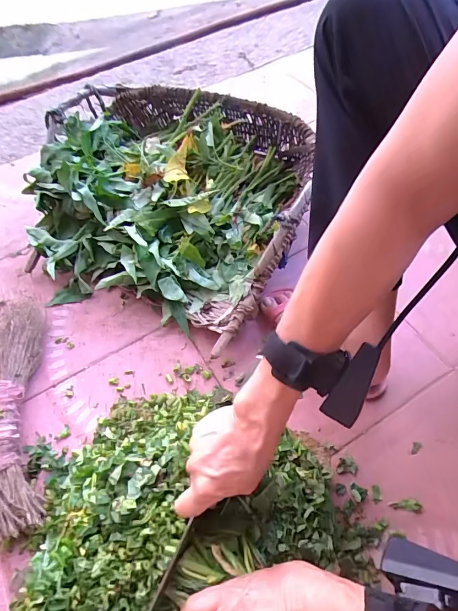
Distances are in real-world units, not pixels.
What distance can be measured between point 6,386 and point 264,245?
438mm

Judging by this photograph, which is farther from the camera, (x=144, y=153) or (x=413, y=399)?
(x=144, y=153)

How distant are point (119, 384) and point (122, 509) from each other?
227 mm

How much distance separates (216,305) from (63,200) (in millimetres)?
321

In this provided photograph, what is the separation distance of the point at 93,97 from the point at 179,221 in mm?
287

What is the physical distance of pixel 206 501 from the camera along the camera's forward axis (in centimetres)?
33.0

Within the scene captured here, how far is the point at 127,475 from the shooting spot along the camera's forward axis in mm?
385

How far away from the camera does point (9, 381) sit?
533 mm

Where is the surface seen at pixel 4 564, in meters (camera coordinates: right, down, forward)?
(-0.271, 0.313, 0.454)

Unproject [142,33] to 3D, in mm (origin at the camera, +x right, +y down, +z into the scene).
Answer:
(-322, -1014, 1403)

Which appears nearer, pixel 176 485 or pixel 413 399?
pixel 176 485

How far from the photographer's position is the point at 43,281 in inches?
26.75

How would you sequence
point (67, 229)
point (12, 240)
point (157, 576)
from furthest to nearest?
point (12, 240) → point (67, 229) → point (157, 576)

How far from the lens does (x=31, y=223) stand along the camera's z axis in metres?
0.774

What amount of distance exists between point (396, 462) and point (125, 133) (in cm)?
70.1

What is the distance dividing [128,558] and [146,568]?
0.019m

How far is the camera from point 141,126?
30.12 inches

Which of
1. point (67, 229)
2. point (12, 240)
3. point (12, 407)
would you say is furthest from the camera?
point (12, 240)

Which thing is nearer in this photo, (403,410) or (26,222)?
(403,410)

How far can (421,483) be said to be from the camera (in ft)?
1.532

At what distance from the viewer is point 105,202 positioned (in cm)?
64.3

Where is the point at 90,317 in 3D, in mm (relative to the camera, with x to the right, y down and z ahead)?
(-235, 21, 636)

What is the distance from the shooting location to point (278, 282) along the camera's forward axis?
663mm
